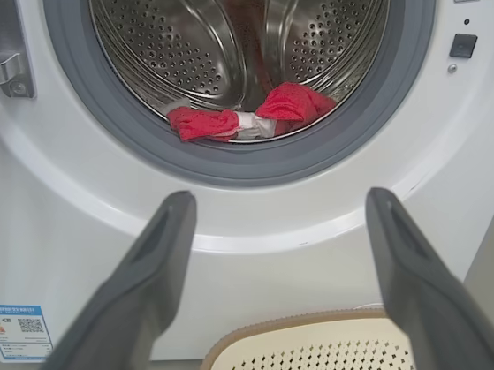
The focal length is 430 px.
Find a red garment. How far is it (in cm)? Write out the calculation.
Location: (297, 105)
Opposite edges: (276, 87), (310, 122)
Span in pixels = √((310 − 276)² + (122 − 87)²) = 49 px
Physical span ≈ 5.9 cm
Depth = focal length × physical span / span in pixels = 430 × 5.9 / 49 = 51.8 cm
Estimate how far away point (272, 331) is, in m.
0.523
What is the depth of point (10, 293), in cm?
50.4
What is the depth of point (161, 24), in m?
0.742
